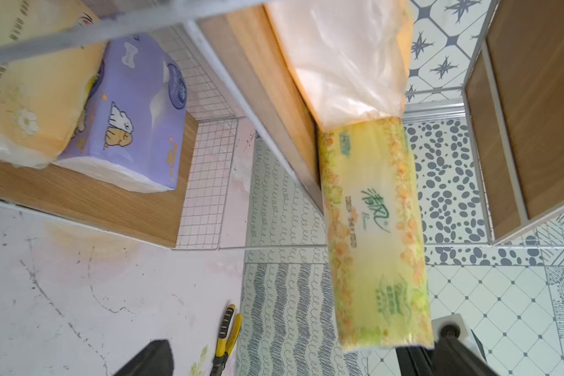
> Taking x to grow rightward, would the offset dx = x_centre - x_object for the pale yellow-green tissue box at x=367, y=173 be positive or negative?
Negative
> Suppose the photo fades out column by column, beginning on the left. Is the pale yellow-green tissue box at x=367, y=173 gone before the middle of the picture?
No
